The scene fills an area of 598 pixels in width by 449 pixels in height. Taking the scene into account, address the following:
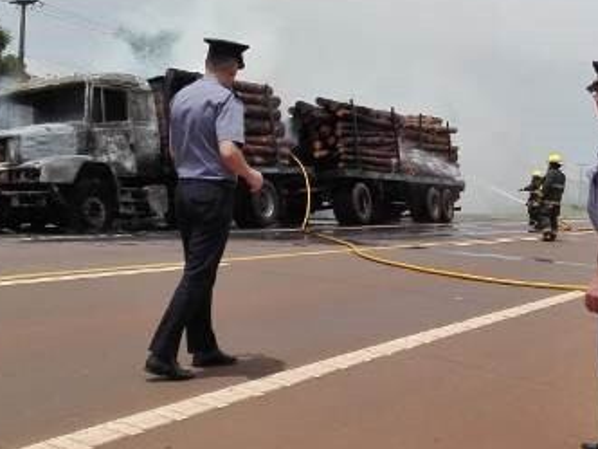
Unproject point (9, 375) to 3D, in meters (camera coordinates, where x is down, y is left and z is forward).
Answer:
(0.87, 1.66, 5.92)

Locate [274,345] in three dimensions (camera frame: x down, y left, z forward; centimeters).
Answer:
(85, 17, 731)

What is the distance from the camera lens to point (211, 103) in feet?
19.6

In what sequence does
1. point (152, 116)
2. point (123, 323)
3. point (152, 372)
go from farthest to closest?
point (152, 116), point (123, 323), point (152, 372)

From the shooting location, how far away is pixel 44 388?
5676mm

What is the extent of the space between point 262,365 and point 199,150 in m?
1.48

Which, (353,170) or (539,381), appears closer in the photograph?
(539,381)

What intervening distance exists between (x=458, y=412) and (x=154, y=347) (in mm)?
1748

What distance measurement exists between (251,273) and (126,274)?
4.96ft

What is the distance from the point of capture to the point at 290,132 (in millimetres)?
23837

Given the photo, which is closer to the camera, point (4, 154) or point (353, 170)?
point (4, 154)

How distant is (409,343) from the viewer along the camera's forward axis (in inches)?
302

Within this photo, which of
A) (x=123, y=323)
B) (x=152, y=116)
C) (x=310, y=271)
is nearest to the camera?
(x=123, y=323)

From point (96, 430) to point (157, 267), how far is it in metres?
6.54

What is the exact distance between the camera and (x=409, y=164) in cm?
2689

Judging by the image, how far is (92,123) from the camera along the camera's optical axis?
59.3 ft

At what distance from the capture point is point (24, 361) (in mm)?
6327

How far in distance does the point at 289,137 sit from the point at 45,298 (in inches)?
595

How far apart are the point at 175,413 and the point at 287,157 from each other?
1764 centimetres

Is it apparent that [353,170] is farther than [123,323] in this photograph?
Yes

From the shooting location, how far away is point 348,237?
1925 centimetres

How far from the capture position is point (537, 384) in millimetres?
6553

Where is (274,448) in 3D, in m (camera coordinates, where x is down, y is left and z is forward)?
(1.02, 0.11, 4.78)
